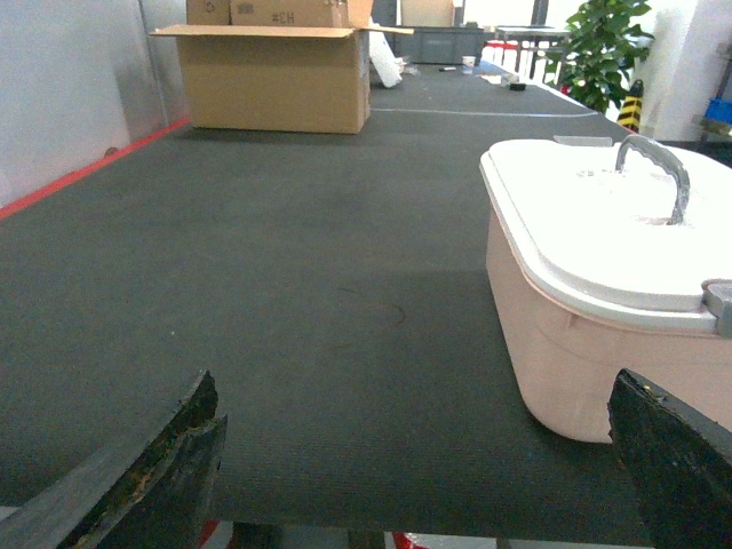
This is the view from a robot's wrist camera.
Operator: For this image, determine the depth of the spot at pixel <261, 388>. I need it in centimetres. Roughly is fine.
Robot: 40 cm.
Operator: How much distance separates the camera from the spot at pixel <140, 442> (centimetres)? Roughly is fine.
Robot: 7 cm.
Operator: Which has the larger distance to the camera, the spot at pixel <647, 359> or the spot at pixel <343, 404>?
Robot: The spot at pixel <343, 404>.
